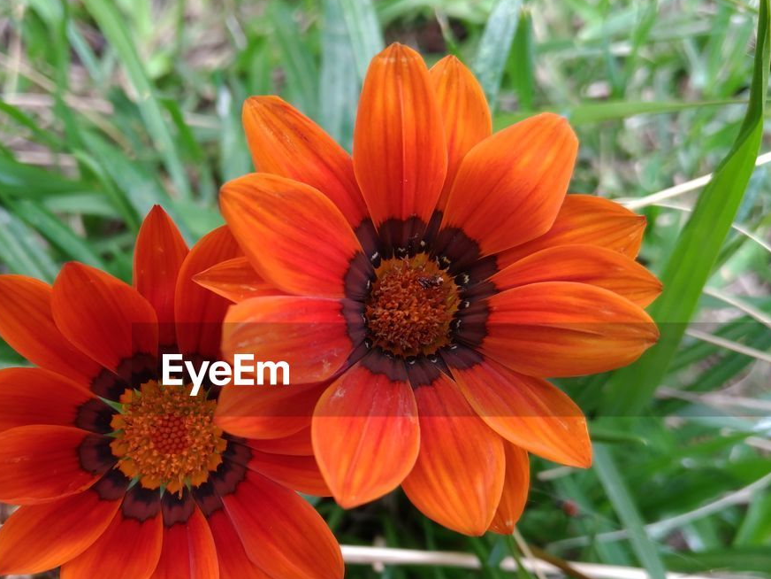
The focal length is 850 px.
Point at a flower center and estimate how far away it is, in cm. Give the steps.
Pixel: (167, 436)
Edge pixels: (120, 409), (217, 466)
Apparent span = sqrt((217 - 120)^2 + (466 - 409)^2) = 113 px
Physical span ≈ 1.9 cm
Distance = focal length * physical span / apparent span = 850 * 1.9 / 113 = 14.3 cm
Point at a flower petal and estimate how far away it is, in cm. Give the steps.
Pixel: (398, 137)
Edge pixels: (395, 44), (402, 216)
Apparent span = sqrt((402 - 395)^2 + (216 - 44)^2) = 172 px
Physical span ≈ 2.5 cm
Distance = focal length * physical span / apparent span = 850 * 2.5 / 172 = 12.4 cm
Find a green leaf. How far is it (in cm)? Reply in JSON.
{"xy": [700, 235], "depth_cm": 14.9}
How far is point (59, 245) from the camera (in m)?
0.180
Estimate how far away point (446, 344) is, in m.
0.140
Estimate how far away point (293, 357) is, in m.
0.120
